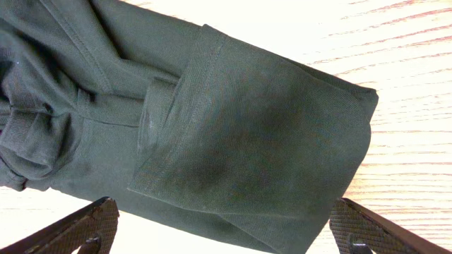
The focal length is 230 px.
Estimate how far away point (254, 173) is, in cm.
19.3
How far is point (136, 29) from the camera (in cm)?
19.2
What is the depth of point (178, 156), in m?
0.192
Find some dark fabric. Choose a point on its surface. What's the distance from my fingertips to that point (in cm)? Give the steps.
Where the fingertips would meet: pixel (223, 210), depth ~ 9.5 cm
Dark fabric: pixel (162, 117), depth ~ 19.2 cm
Forward = object depth - fingertip depth = 19.2 - 9.5 = 9.7 cm
Right of the fingertips ~ -5.1 cm
Down from the fingertips ~ -4.2 cm
Distance = sqrt(forward**2 + right**2 + down**2) = sqrt(9.7**2 + (-5.1)**2 + (-4.2)**2) = 11.7 cm
